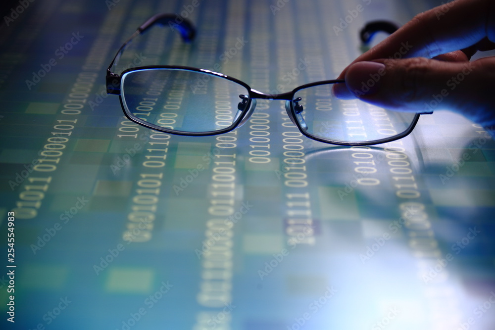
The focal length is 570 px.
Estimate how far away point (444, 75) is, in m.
0.184
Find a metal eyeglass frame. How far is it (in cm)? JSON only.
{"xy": [252, 92], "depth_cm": 22.2}
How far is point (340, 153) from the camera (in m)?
0.214
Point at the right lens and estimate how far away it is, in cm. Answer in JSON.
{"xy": [183, 100], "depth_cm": 23.1}
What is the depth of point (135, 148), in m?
0.212
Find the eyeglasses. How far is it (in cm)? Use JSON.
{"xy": [237, 100], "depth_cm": 22.7}
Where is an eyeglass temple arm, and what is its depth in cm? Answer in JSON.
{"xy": [143, 28], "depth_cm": 27.4}
